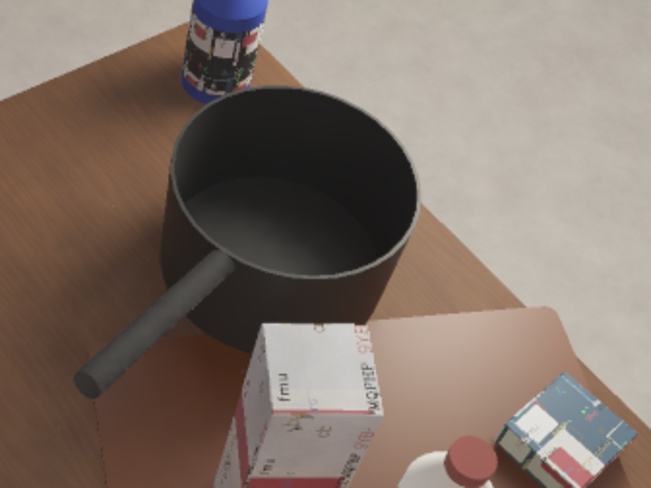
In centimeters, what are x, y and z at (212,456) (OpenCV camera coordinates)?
(-8.7, 16.3, 92.5)

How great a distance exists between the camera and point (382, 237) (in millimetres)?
1059

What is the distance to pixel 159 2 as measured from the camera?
219.6 centimetres

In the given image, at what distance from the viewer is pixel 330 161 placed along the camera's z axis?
3.528ft

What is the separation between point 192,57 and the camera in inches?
44.15

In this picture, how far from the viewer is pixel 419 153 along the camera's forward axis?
2.092m

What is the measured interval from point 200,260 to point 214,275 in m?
0.049

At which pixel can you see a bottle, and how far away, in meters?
(225, 26), 1.076 meters

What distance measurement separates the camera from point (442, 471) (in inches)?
30.83

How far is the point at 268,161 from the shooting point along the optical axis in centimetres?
108.8

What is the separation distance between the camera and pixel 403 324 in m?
1.040

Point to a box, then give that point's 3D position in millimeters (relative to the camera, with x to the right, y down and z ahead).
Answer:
(295, 440), at (-18, 118, 731)

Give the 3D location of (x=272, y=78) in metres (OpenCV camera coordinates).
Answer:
(-0.053, -0.162, 1.193)

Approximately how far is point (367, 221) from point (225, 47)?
203 millimetres
